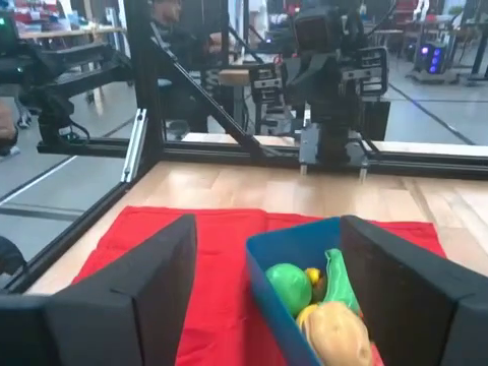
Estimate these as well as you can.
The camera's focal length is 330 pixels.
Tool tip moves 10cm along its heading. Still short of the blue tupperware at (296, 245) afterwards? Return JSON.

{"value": true}

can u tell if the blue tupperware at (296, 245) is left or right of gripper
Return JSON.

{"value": "right"}

